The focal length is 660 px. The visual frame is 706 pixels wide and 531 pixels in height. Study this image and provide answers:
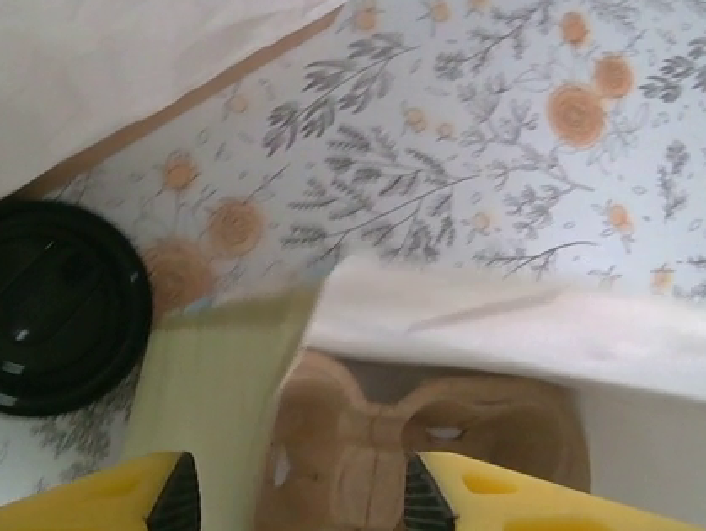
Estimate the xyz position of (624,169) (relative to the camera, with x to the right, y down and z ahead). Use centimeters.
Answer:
(16.5, -5.9, 41.6)

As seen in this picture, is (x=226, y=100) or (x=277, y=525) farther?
(x=226, y=100)

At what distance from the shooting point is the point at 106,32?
0.265 m

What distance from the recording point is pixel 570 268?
1.292 ft

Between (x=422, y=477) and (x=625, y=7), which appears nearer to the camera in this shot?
(x=422, y=477)

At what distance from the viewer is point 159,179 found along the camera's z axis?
31.5 cm

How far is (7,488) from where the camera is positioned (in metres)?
0.278

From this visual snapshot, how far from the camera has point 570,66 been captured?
41.0 cm

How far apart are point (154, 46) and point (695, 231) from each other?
0.346m

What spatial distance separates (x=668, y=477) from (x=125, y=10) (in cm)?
38.5

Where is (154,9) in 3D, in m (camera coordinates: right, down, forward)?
(-0.086, -0.111, 0.273)

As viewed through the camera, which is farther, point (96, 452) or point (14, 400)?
point (96, 452)

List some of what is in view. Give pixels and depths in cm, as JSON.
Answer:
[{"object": "cardboard cup carrier", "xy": [351, 471], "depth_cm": 29.9}]

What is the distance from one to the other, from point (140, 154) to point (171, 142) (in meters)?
0.016

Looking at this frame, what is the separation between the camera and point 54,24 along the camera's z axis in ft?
0.856

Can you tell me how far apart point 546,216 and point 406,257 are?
93 millimetres

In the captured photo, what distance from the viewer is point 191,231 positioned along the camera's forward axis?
1.044 ft

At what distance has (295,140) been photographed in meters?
0.342
